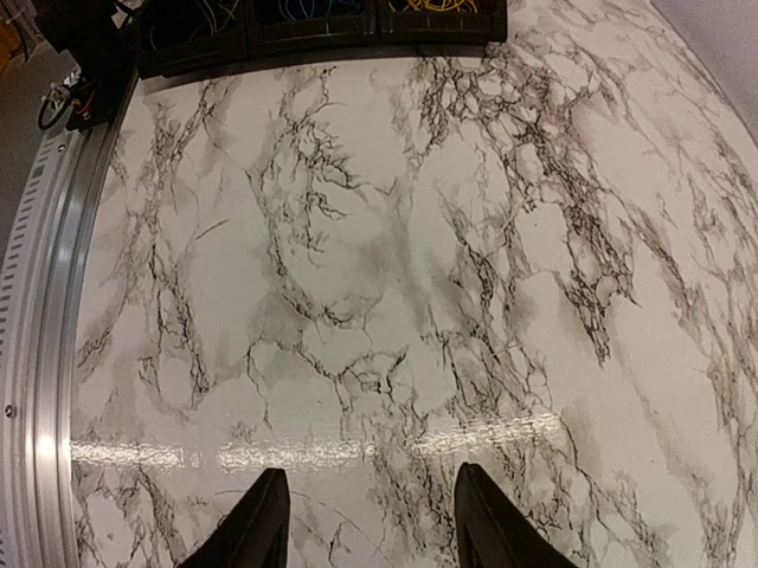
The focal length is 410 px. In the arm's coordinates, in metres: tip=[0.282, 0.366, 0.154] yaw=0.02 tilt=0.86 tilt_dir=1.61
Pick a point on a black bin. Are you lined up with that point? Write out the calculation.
Black bin: pixel (172, 50)
Where the gripper would land if lowered straight down: (378, 464)
Gap right in the image ≈ -0.191 m
Gap up in the image ≈ 0.349 m
Image right, in the arm's axes = (cos(yaw), sin(yaw)) = (cos(0.02), sin(0.02)) = (1.000, 0.020)
Image up, in the arm's axes = (-sin(yaw), cos(yaw)) = (-0.020, 1.000)
Move = gap right × image right + gap up × image up = -0.191 × (1.000, 0.020) + 0.349 × (-0.020, 1.000) = (-0.198, 0.345) m
New position = tip + move = (0.282, 0.366) + (-0.198, 0.345) = (0.084, 0.711) m
Length of the move = √((-0.198)² + 0.345²) = 0.398 m
Lined up (within 0.02 m)? 0.398 ≥ 0.02, so no
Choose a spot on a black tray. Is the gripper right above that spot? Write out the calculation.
Black tray: pixel (486, 26)
Where the gripper would land if lowered straight down: (378, 464)
Gap right in the image ≈ 0.109 m
Gap up in the image ≈ 0.350 m
Image right, in the arm's axes = (cos(yaw), sin(yaw)) = (cos(0.02), sin(0.02)) = (1.000, 0.020)
Image up, in the arm's axes = (-sin(yaw), cos(yaw)) = (-0.020, 1.000)
Move = gap right × image right + gap up × image up = 0.109 × (1.000, 0.020) + 0.350 × (-0.020, 1.000) = (0.102, 0.352) m
New position = tip + move = (0.282, 0.366) + (0.102, 0.352) = (0.384, 0.718) m
Length of the move = √(0.102² + 0.352²) = 0.366 m
Lined up (within 0.02 m)? 0.366 ≥ 0.02, so no
